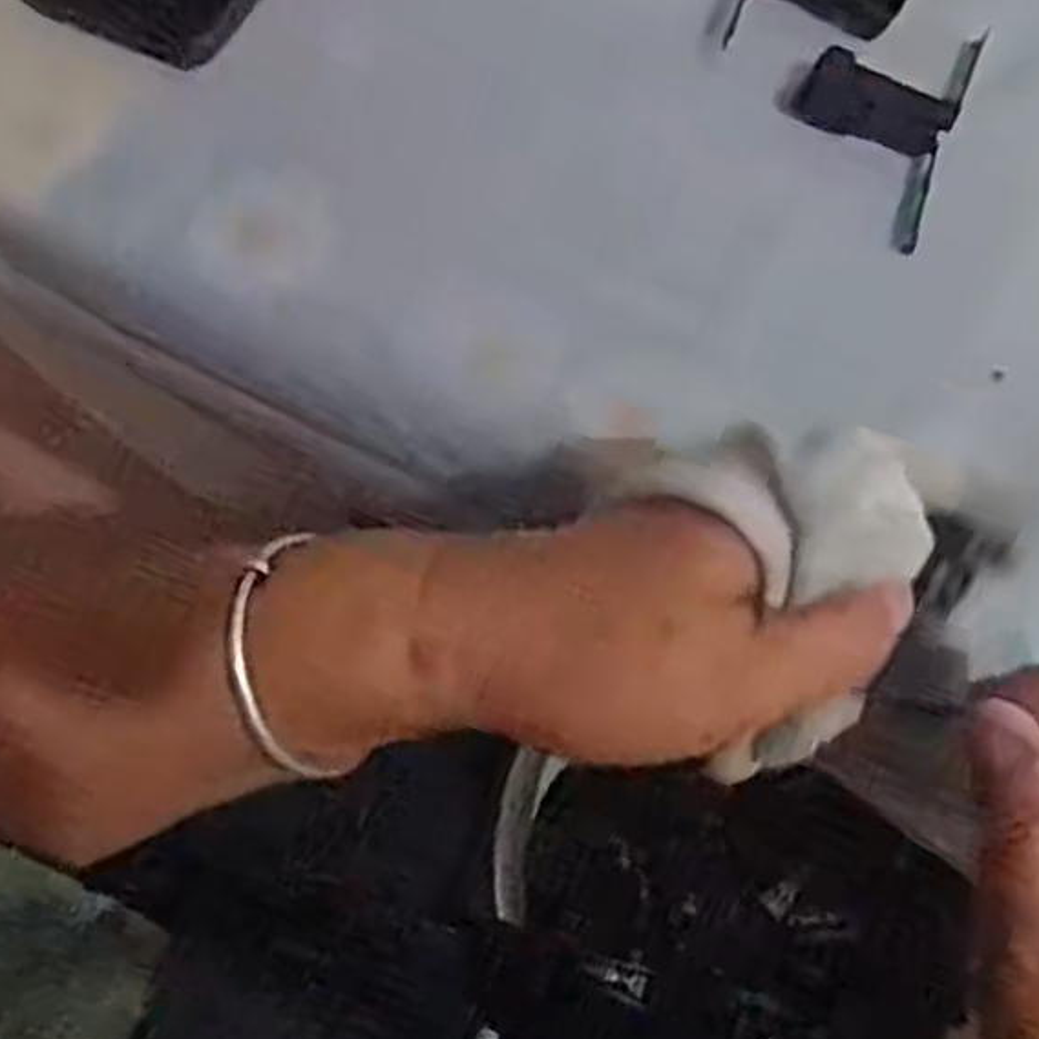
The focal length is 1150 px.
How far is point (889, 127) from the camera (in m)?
0.350
